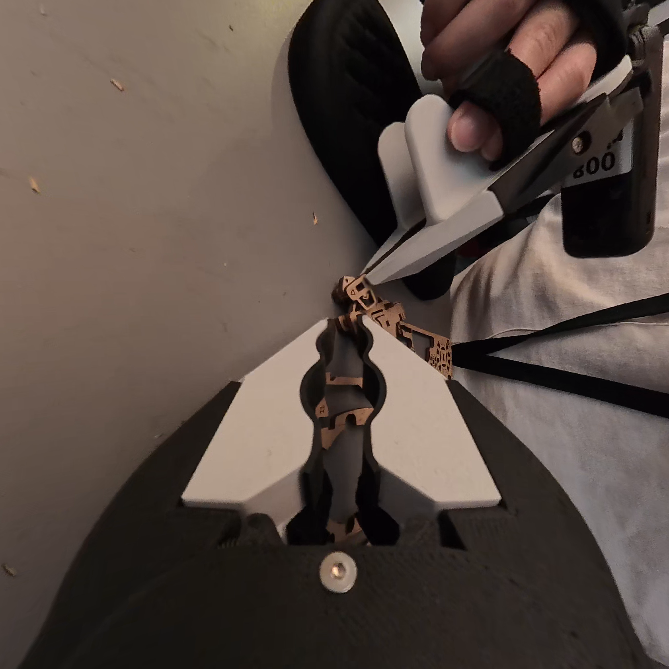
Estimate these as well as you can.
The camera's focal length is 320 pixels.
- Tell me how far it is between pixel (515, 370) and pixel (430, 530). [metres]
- about 0.232 metres
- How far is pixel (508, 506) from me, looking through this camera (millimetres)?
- about 60 millimetres
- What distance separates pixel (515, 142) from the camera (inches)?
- about 5.2 inches
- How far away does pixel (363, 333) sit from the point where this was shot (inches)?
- about 4.8 inches
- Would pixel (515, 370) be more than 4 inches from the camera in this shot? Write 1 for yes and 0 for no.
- 1
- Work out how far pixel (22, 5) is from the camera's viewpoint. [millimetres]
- about 84 millimetres
